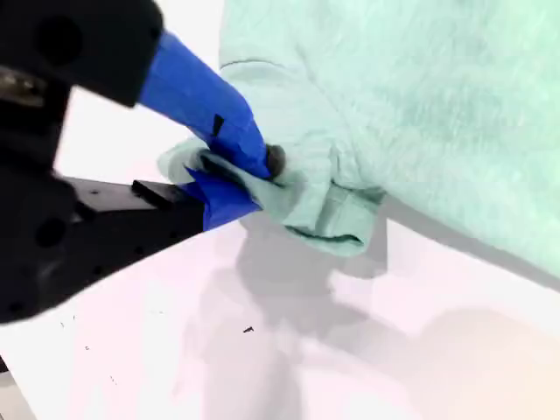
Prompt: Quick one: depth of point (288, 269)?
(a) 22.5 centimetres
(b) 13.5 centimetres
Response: (b)

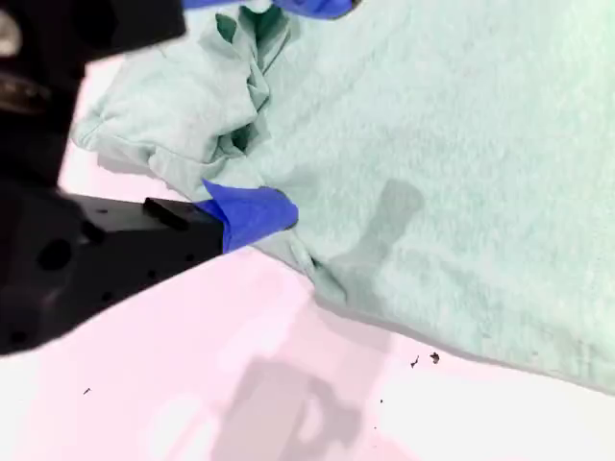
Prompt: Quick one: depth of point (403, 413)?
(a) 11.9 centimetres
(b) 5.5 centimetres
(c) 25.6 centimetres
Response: (a)

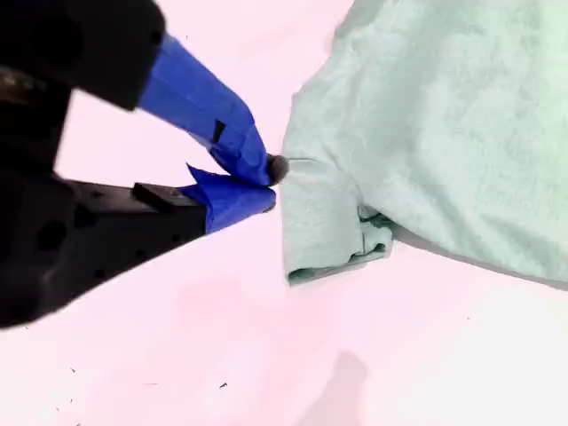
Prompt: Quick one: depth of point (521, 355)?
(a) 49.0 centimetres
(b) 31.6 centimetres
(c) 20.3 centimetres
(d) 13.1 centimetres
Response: (d)

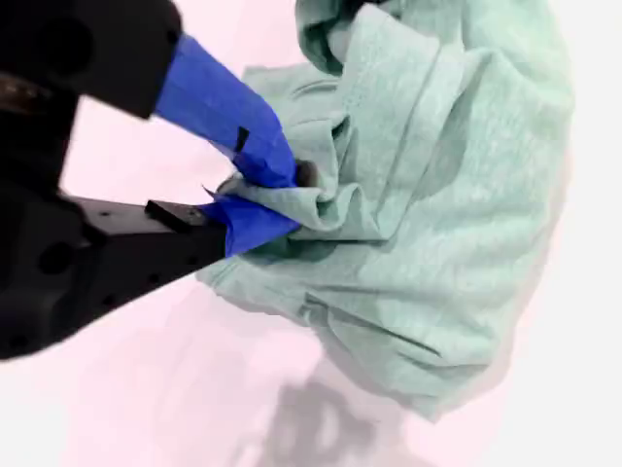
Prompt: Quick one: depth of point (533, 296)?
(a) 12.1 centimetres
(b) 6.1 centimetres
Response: (a)

